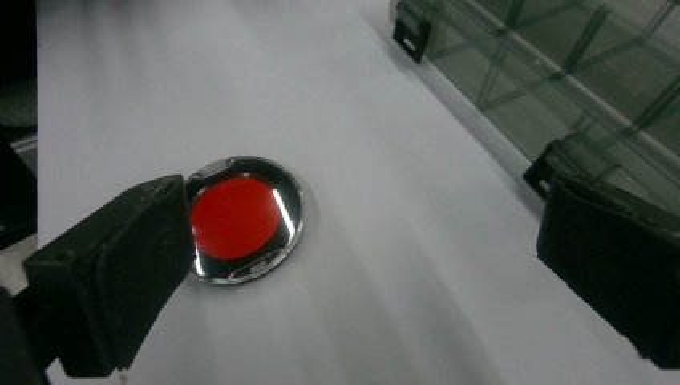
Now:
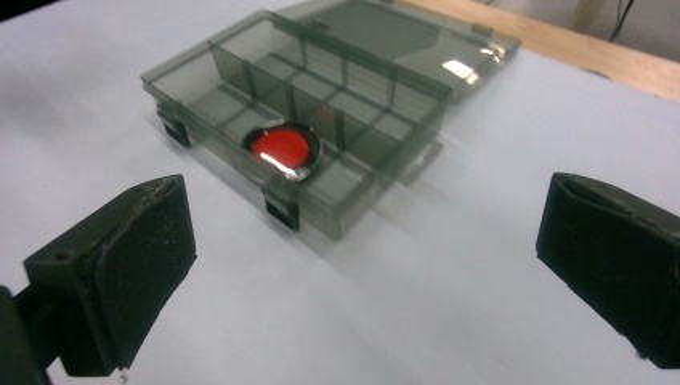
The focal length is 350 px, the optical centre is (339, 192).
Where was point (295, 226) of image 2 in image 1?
hidden
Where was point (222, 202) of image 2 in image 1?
[453, 144]
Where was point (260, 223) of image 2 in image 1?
[504, 188]
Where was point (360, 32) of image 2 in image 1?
out of view
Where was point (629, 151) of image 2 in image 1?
out of view
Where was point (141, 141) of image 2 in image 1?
[356, 40]
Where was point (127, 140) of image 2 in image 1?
[340, 34]
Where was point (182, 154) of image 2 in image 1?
[404, 69]
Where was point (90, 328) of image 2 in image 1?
on the gripper
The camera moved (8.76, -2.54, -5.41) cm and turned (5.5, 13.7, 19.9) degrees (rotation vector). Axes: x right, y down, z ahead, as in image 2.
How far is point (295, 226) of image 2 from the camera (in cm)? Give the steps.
Match in image 1: hidden, so can't triangulate
Estimated depth ≈ 22.0 cm
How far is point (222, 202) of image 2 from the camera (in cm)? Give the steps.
Match in image 1: (453, 144)
Lens distortion: small
Corrected for the turn = (453, 144) rotated by (-5.5, -13.7, -19.9) degrees = (350, 159)
Disparity in x = 350 − 222 = 128 px
Pixels from centre = 350 − 339 = 11 px
Depth = (focal length × move right − pixels from centre × move ahead) / disparity = (350 × 8.76 − 11 × (-5.41)) / 128 = (3066 − (-59.51)) / 128 = 3125.51 / 128 = 24.4 cm
